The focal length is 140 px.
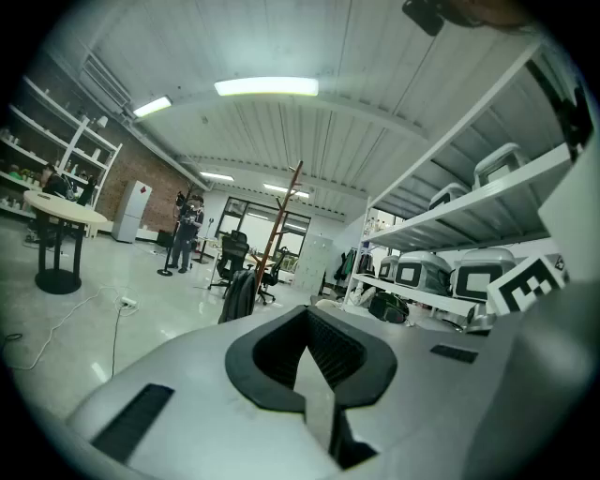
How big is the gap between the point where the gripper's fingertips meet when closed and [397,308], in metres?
1.464

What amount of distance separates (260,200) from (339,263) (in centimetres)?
364.7

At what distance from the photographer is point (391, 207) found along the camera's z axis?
4.762 ft

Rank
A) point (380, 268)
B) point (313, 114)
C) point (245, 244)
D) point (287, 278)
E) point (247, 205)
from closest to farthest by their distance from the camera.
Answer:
point (380, 268) < point (313, 114) < point (245, 244) < point (287, 278) < point (247, 205)

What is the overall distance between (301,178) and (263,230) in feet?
8.425

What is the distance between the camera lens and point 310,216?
4.929m

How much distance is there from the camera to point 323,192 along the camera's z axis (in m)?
3.773

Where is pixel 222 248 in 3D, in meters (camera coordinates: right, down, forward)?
(-1.374, 0.182, 2.223)

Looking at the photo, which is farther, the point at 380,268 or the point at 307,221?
the point at 307,221

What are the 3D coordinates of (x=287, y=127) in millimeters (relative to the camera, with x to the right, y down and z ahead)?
(-251, -1776, 1923)

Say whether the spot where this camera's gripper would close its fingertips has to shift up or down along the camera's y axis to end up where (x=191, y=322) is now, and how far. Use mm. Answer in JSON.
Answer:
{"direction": "down", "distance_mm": 869}

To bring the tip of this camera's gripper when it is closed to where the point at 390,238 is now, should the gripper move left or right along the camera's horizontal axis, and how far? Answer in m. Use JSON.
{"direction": "right", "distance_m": 0.788}

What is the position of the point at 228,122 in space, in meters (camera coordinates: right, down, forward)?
(-1.336, -2.081, 1.929)

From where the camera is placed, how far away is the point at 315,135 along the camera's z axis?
6.403 ft

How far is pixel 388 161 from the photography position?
6.484 feet

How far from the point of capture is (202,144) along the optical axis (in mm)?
2660

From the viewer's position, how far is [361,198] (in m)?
3.077

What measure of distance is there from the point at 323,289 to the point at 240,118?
15.712 feet

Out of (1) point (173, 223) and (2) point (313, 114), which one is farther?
(1) point (173, 223)

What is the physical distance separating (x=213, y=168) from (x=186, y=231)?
2366 mm

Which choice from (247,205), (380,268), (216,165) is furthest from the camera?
(247,205)

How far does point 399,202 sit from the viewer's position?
1303 mm

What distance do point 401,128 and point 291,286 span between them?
4.340 metres

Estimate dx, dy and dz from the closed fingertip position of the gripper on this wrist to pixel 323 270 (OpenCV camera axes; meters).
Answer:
(0.634, 0.936, 4.127)

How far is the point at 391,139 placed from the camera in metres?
1.551

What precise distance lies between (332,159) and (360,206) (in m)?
1.783
